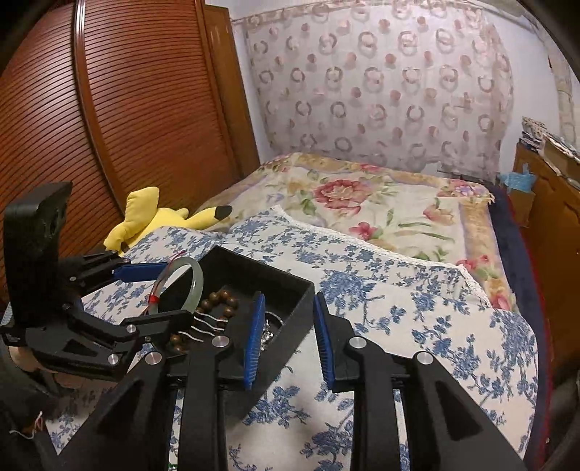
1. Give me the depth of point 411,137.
The camera is 1.478 m from point 411,137.
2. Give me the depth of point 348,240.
The camera is 0.706 m from point 348,240.
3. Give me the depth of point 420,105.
The camera is 1.265 m from point 420,105.
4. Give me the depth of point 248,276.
The camera is 0.231 m from point 248,276.
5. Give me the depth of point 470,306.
The camera is 0.181 m from point 470,306.
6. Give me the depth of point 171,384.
The camera is 0.062 m from point 171,384.
